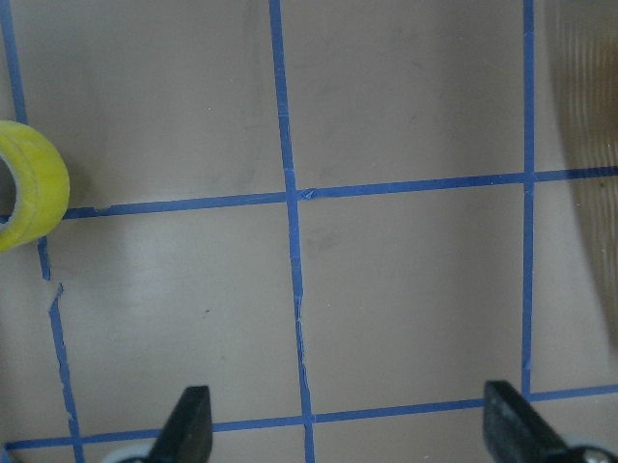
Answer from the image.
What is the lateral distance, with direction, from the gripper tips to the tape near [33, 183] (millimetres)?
Left by 244 mm.

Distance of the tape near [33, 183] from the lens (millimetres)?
Approximately 369 mm.

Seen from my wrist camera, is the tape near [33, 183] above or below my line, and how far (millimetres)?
Up by 78 mm.

